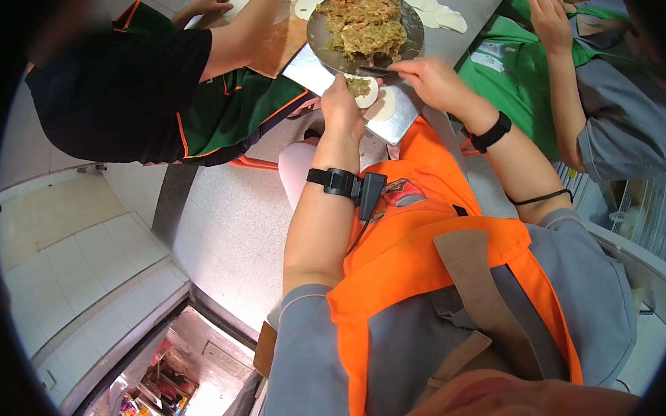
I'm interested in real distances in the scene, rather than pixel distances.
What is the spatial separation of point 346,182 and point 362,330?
0.195 m

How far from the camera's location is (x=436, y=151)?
0.487 meters

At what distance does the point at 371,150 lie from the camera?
102.5 cm

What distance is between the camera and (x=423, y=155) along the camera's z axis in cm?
51.3

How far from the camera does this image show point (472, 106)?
0.258 m

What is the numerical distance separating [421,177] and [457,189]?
0.089 meters

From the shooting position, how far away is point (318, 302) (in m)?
0.247

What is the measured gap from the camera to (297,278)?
0.985ft

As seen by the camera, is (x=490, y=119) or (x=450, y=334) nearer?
(x=450, y=334)

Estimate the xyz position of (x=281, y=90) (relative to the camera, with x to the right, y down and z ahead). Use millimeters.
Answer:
(-123, -272, 475)

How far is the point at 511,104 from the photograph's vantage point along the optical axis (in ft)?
1.213

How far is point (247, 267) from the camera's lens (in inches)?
49.51

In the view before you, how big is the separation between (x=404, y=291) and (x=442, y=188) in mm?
336

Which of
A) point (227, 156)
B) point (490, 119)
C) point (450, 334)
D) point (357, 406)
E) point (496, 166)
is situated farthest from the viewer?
point (227, 156)

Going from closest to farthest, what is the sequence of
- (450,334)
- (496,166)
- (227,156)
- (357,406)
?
(357,406) → (450,334) → (496,166) → (227,156)

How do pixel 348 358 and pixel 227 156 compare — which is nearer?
pixel 348 358

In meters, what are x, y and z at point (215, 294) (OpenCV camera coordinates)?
(-0.804, 0.580, 1.334)

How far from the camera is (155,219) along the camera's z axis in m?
1.296

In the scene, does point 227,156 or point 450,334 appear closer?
point 450,334

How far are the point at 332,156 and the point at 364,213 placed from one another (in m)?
0.093

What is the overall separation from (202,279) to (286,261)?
4.478ft

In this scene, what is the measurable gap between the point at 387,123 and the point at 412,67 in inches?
5.23

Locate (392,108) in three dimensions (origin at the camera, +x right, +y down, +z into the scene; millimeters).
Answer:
(115, -194, 408)
